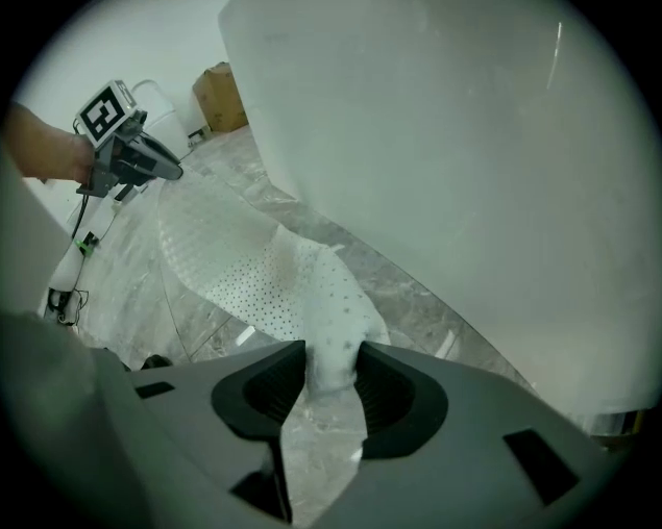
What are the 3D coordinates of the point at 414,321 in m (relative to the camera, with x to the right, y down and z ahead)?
(0.179, 0.122, 0.307)

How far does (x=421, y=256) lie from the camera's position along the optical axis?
0.944ft

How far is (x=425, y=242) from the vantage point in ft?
0.847

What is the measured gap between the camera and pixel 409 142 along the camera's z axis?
0.541 ft

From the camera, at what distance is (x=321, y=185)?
0.360 metres

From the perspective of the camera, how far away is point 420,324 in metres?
0.304

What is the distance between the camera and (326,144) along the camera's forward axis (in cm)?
25.8

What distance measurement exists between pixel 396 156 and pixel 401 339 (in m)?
0.329

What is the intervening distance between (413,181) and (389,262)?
20.6cm

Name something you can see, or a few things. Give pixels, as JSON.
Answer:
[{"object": "mat", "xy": [246, 269]}]

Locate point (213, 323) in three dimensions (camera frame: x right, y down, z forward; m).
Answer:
(-0.282, 0.143, 0.314)

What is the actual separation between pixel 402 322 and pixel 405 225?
19.8 cm

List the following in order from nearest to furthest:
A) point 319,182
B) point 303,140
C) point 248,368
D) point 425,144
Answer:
1. point 248,368
2. point 425,144
3. point 303,140
4. point 319,182

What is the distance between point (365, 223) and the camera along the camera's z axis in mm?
345

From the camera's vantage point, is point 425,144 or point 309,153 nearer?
point 425,144

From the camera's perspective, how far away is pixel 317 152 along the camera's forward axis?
0.290 meters

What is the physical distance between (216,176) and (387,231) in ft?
2.865
